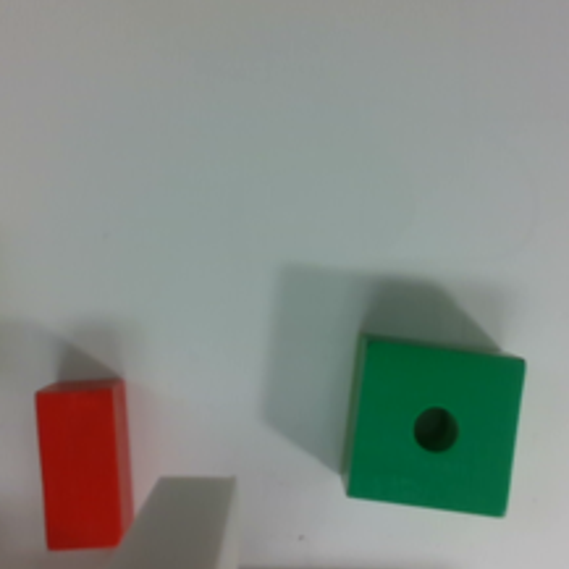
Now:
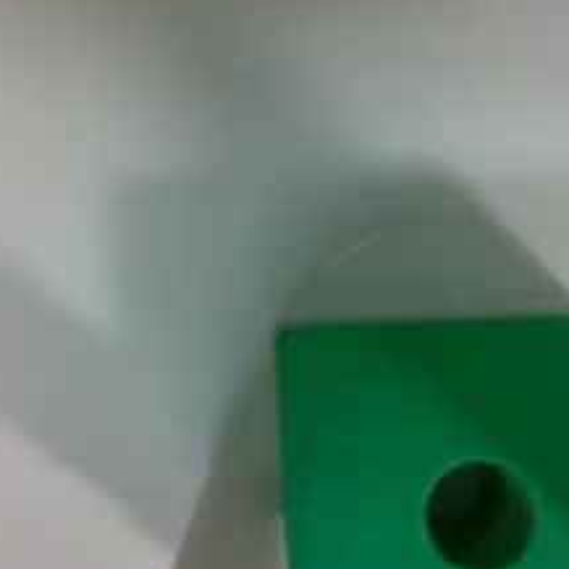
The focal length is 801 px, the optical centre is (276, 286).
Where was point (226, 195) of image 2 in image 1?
[327, 289]
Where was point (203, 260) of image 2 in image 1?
[316, 319]
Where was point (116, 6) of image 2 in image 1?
[276, 203]
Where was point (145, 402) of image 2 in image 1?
[289, 384]
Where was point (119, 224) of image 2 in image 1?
[277, 302]
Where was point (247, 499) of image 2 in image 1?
[336, 429]
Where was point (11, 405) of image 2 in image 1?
[229, 385]
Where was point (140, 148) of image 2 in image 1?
[287, 267]
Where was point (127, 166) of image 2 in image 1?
[281, 276]
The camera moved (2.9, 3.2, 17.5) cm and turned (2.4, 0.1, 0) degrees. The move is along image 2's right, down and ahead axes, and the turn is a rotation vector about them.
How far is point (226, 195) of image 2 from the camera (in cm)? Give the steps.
Match in image 1: (327, 289)
Lens distortion: small
With the camera's turn undone = (327, 289) rotated by (-2.4, -0.1, 0) degrees = (326, 323)
Shift in y = 323 − 195 = 128 px
Pixels from centre = 323 − 286 = 37 px
Depth = (focal length × move down − pixels from centre × move ahead) ÷ shift = (801 × 3.2 − 37 × 17.5) ÷ 128 = (2563.2 − 647.5) ÷ 128 = 1915.7 ÷ 128 = 15.0 cm
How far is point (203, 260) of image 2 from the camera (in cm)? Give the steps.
Match in image 1: (316, 319)
Lens distortion: small
With the camera's turn undone = (316, 319) rotated by (-2.4, -0.1, 0) degrees = (315, 353)
Shift in x = 315 − 203 = 112 px
Pixels from centre = 315 − 276 = 39 px
Depth = (focal length × move right − pixels from centre × move ahead) ÷ shift = (801 × 2.9 − 39 × 17.5) ÷ 112 = (2322.9 − 682.5) ÷ 112 = 1640.4 ÷ 112 = 14.6 cm
